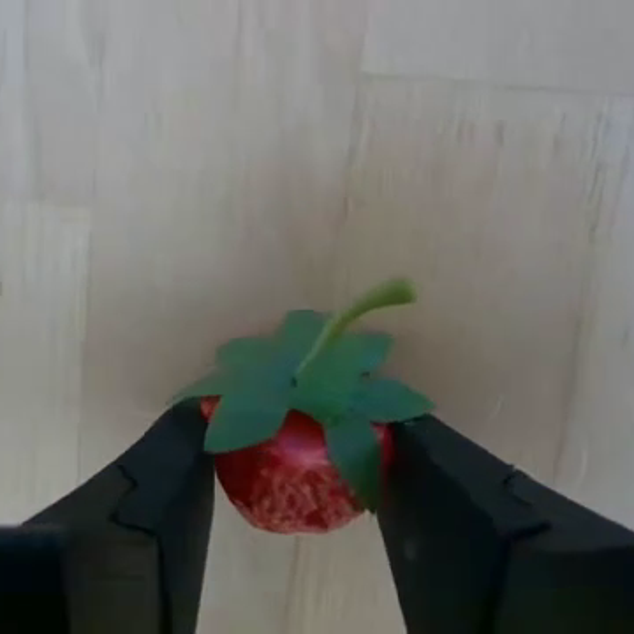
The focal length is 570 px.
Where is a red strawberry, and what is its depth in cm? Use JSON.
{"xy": [302, 405], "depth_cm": 8.8}
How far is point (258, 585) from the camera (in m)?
0.11
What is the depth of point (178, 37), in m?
0.10
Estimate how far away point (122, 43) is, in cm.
9.6
